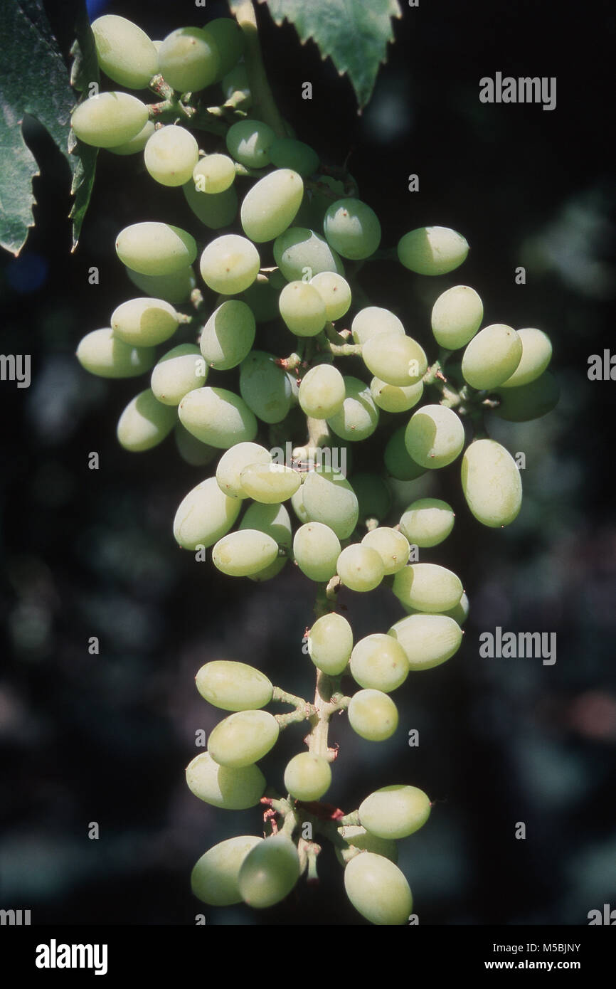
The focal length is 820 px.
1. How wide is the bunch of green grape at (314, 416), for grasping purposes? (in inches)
4.4 inches
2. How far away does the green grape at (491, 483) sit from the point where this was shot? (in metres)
0.214 metres
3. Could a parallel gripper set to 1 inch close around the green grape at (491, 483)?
yes
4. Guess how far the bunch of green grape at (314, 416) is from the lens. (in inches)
8.1 inches
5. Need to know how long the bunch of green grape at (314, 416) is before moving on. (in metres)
0.242 metres
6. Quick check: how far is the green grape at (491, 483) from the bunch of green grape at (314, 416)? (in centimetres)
5.0 centimetres
